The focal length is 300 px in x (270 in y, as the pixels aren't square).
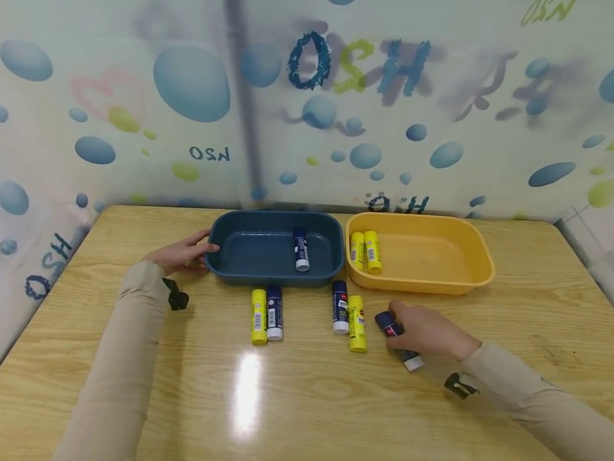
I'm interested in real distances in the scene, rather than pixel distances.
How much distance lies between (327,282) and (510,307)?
1.039ft

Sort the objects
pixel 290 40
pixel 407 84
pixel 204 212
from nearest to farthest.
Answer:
1. pixel 290 40
2. pixel 407 84
3. pixel 204 212

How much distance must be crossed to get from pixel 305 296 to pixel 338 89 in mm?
388

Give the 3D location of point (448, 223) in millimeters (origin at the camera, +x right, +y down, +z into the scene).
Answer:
(272, -15, 613)

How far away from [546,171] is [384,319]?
1.319ft

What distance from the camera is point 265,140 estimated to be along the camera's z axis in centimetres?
55.3

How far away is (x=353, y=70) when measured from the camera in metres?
0.465

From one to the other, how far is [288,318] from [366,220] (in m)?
0.267

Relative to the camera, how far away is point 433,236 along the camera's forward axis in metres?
0.617

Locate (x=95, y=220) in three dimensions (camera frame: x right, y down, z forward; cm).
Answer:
(-46.3, -2.4, 63.2)

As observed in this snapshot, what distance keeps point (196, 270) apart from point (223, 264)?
2.11 inches

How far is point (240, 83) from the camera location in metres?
0.452

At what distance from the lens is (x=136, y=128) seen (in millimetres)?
527

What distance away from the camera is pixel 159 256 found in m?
0.475

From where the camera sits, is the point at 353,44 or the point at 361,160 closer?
the point at 353,44

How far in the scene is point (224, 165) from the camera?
0.591 metres

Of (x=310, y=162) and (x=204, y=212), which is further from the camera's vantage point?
(x=204, y=212)

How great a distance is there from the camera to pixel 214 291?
54.5 cm

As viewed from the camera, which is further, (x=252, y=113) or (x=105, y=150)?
(x=105, y=150)

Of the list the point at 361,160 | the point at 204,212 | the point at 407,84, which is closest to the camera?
the point at 407,84

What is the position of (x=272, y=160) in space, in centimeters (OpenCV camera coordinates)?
(-6.8, -15.3, 59.5)

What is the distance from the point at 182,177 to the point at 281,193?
0.697 feet

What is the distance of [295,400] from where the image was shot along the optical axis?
1.413 ft
